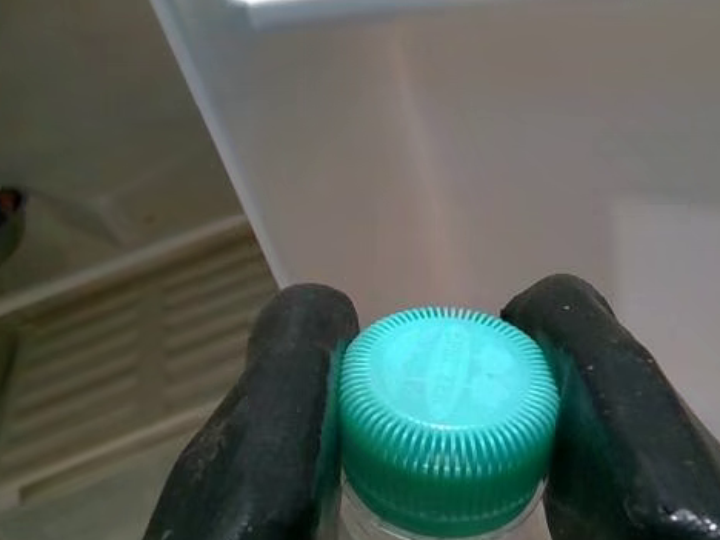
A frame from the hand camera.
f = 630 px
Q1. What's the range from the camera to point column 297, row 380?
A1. About 6.8 cm

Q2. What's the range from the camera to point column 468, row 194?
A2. About 25.7 cm

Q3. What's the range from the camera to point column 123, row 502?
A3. About 58.2 cm

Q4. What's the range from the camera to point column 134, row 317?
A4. About 67.3 cm

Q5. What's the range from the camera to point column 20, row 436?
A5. About 57.8 cm

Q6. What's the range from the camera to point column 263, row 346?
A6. About 7.4 cm

